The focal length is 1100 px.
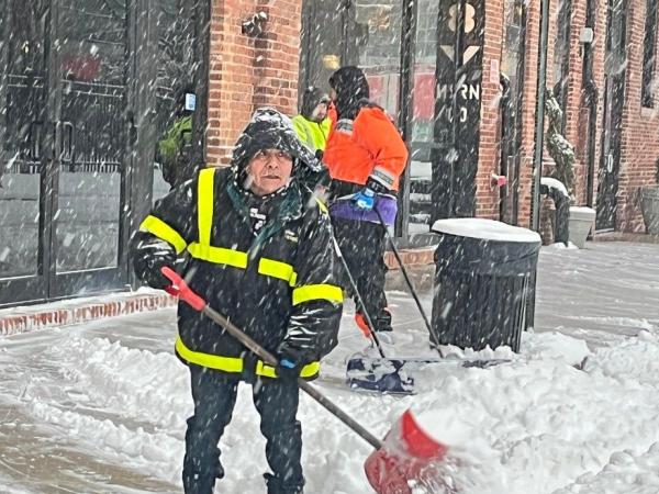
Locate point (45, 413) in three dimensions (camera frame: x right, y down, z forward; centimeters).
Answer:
(-154, 90, 599)

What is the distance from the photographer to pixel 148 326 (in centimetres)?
844

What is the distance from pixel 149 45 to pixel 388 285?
3.85 metres

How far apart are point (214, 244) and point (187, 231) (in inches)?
4.6

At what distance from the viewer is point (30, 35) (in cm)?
831

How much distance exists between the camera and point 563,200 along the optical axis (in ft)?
52.2

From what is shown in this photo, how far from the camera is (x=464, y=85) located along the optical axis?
14020mm

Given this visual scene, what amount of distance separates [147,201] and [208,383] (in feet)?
17.6

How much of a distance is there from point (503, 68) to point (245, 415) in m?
10.3

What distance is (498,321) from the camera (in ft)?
25.0

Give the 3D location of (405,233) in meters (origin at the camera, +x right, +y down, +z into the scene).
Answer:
(0.90, -0.16, 12.88)

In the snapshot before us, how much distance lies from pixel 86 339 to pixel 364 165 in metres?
2.32

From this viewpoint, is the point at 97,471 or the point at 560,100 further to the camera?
the point at 560,100

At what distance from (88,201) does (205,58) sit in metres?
1.65

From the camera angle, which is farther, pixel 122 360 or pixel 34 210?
pixel 34 210

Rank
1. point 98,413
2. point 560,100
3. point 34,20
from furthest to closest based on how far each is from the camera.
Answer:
point 560,100 → point 34,20 → point 98,413

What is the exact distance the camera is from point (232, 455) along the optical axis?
17.2 ft

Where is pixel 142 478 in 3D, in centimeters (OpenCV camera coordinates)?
(-86, 107, 508)

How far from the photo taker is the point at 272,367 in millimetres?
4149

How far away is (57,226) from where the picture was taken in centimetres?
881

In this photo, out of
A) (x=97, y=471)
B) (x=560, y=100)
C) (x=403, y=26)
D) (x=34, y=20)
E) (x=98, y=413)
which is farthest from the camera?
(x=560, y=100)

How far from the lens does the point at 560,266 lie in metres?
14.3
